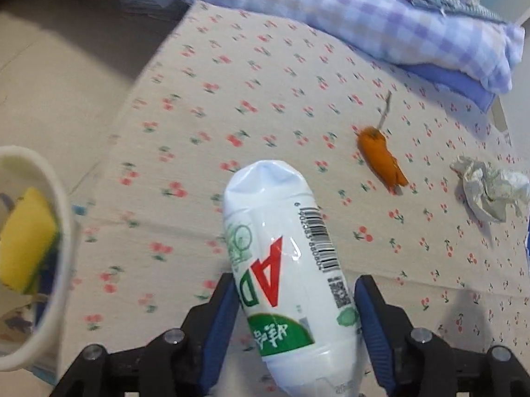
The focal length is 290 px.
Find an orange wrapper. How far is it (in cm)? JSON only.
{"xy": [380, 156], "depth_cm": 25.4}
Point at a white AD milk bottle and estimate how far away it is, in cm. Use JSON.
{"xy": [283, 285], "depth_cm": 10.1}
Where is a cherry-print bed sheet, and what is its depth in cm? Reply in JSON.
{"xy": [225, 73], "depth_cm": 24.9}
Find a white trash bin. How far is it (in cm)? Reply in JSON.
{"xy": [59, 216], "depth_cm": 15.3}
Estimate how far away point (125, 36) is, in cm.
59.8
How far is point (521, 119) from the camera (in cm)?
112.2
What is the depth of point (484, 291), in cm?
26.4
